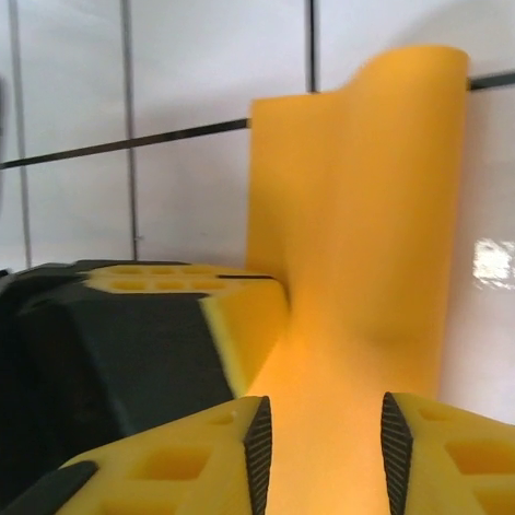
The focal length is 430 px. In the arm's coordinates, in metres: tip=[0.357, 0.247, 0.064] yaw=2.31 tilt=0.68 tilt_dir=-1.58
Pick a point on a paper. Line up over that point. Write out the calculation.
Paper: at (373, 209)
Spot straight below the gripper: (395, 370)
Offset right in the image ~ -0.003 m
Offset up in the image ~ 0.047 m
Image right, in the arm's axes = (cos(yaw), sin(yaw)) = (cos(2.31), sin(2.31)) = (-0.674, 0.739)
Image up, in the arm's axes = (-sin(yaw), cos(yaw)) = (-0.739, -0.674)
Move = offset right * image right + offset up * image up = -0.003 * (-0.674, 0.739) + 0.047 * (-0.739, -0.674) = (-0.033, -0.034) m
Target = tip + move = (0.357, 0.247) + (-0.033, -0.034) = (0.324, 0.213) m
Length of the move = sqrt((-0.033)**2 + (-0.034)**2) = 0.047 m
Lined up before the move (within 0.02 m)? 0.047 >= 0.02, so no
